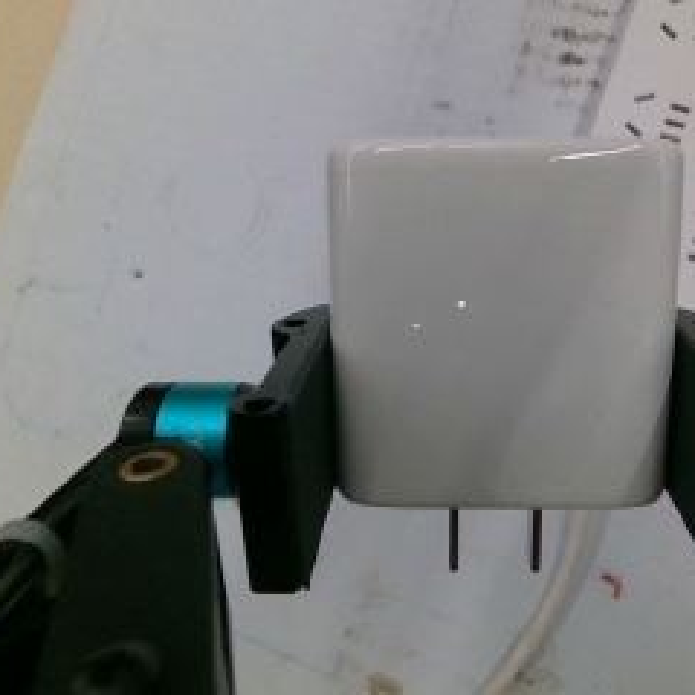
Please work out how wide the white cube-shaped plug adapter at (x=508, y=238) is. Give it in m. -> Looks like 0.048 metres.
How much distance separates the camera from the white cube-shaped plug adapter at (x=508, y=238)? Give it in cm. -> 8.4 centimetres, roughly.
